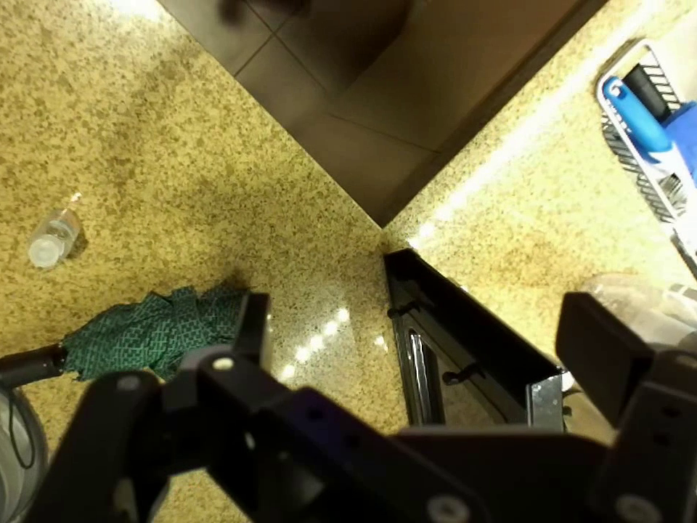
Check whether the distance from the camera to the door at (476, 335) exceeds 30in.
No.
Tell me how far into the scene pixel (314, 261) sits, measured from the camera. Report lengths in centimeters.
62.9
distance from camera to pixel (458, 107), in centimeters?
76.9
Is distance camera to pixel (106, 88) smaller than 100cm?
Yes.
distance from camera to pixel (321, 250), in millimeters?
626
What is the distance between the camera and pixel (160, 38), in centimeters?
50.2
